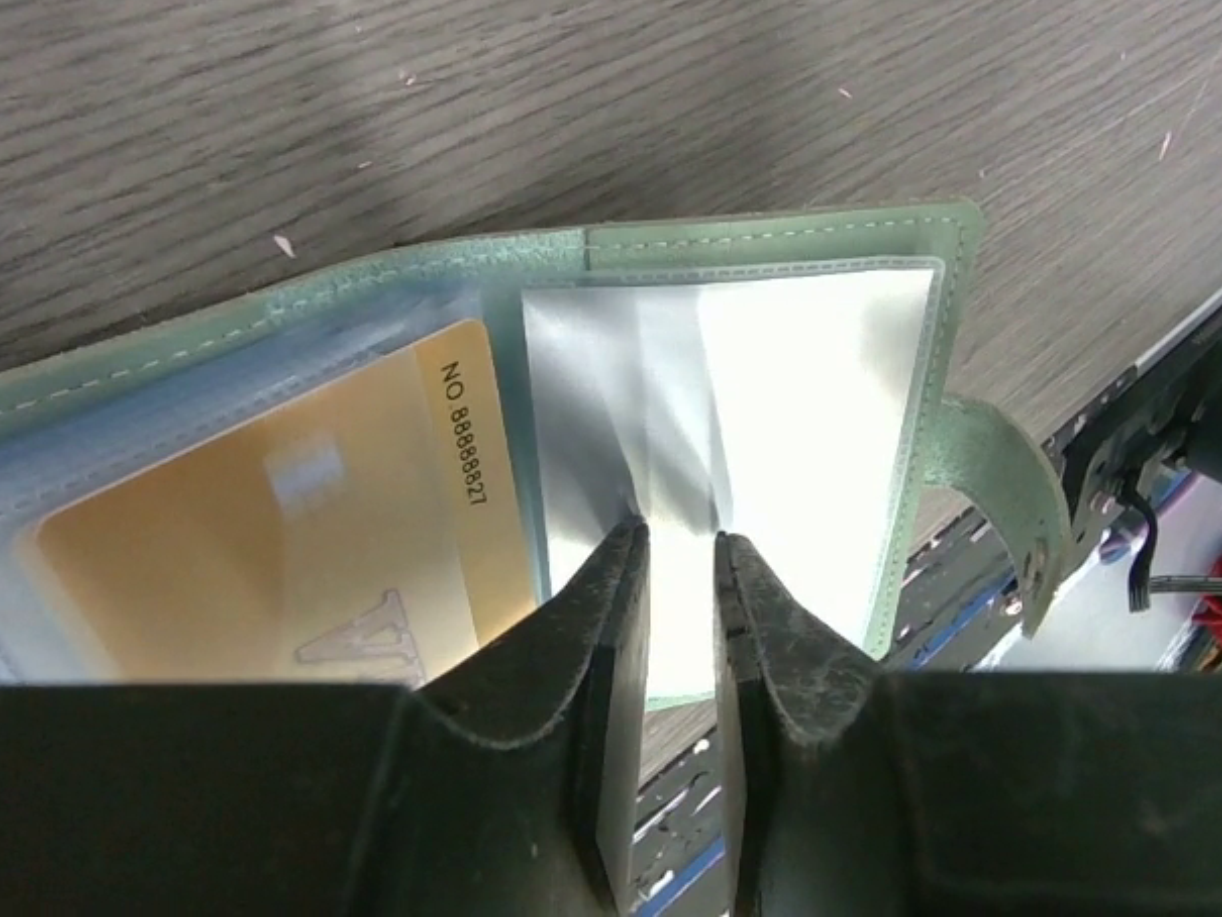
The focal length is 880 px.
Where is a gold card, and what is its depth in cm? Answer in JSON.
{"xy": [308, 554], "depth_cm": 10.8}
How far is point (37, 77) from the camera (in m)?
0.081
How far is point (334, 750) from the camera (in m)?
0.032
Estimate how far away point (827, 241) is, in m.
0.128
